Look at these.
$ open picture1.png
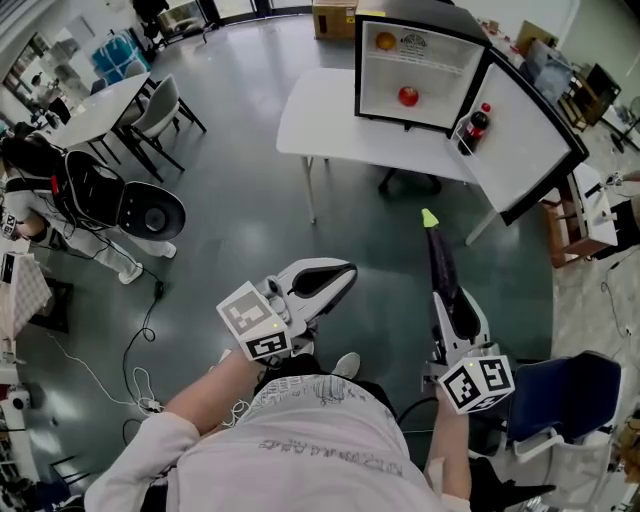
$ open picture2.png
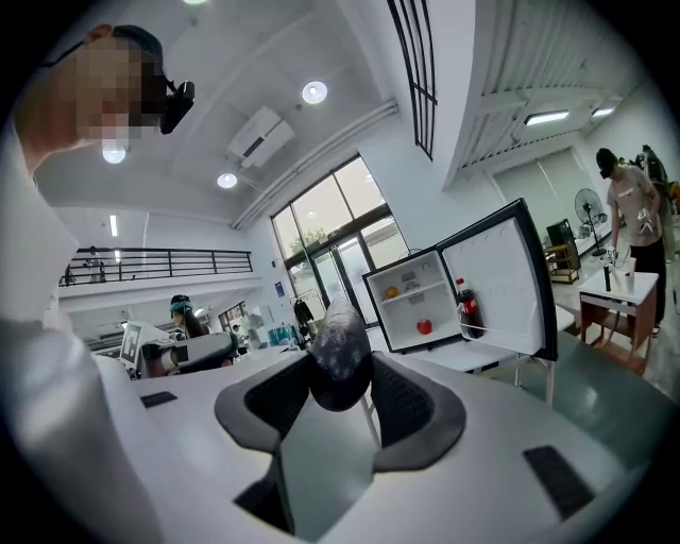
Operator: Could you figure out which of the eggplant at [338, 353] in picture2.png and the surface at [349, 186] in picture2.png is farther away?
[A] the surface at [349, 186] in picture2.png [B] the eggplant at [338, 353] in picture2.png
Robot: [A] the surface at [349, 186] in picture2.png
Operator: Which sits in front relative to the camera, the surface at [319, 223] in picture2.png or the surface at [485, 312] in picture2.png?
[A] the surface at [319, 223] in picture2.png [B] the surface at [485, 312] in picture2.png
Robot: [B] the surface at [485, 312] in picture2.png
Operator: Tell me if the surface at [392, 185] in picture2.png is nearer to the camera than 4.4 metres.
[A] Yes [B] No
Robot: [A] Yes
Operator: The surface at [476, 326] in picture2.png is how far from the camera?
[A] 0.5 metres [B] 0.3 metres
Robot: [A] 0.5 metres
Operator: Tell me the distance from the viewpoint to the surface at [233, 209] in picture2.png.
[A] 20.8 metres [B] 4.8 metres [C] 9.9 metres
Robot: [B] 4.8 metres
